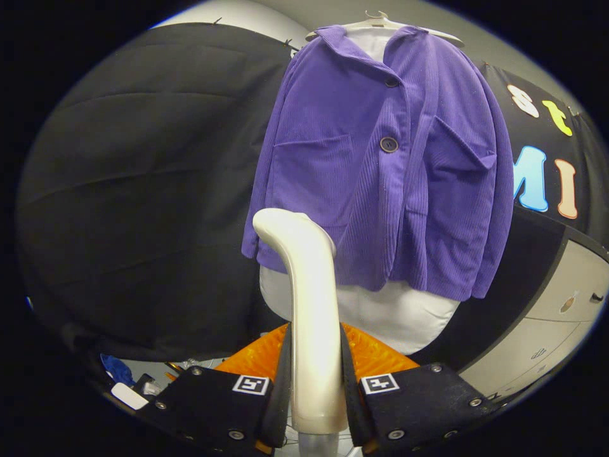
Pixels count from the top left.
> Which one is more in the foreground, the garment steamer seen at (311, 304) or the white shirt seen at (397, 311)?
The garment steamer.
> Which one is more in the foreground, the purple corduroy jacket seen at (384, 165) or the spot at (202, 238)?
The purple corduroy jacket seen at (384, 165).
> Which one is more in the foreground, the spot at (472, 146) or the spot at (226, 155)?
The spot at (472, 146).
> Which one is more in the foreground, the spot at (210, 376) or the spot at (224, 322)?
The spot at (210, 376).
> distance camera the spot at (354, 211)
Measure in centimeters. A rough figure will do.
25 cm.
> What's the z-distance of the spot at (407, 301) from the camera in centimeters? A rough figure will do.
23 cm.
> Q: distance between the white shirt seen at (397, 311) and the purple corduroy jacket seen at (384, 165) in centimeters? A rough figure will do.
21 cm.
